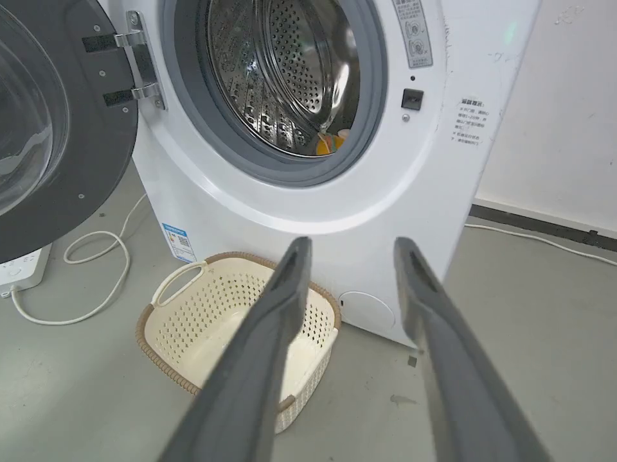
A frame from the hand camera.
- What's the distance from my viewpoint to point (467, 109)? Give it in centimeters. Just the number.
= 30.9
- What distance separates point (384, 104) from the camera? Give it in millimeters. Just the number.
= 374
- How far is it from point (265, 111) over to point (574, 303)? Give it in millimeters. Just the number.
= 882
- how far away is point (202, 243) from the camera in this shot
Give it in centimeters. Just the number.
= 71.5
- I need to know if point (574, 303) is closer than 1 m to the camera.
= yes
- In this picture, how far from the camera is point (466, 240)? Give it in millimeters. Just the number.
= 864
